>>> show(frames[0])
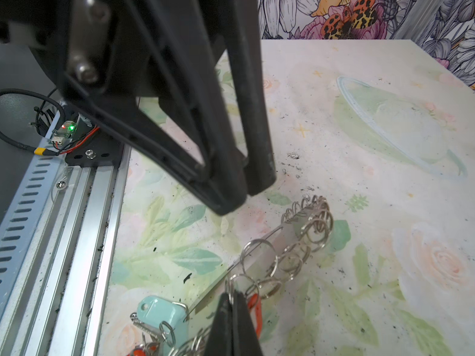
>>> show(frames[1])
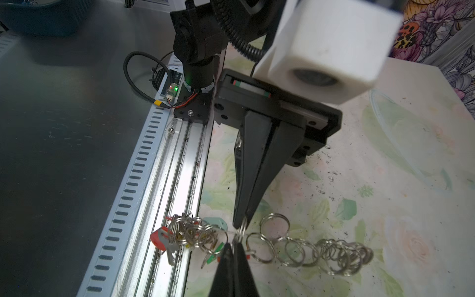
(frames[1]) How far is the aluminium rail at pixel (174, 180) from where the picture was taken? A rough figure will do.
About 11 in
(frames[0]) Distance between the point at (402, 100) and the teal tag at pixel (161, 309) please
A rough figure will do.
About 21 in
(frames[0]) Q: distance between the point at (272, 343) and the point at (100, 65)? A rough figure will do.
About 9 in
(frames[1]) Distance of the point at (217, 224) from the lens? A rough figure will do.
About 10 in
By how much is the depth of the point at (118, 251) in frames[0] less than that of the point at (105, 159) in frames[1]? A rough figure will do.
3 in
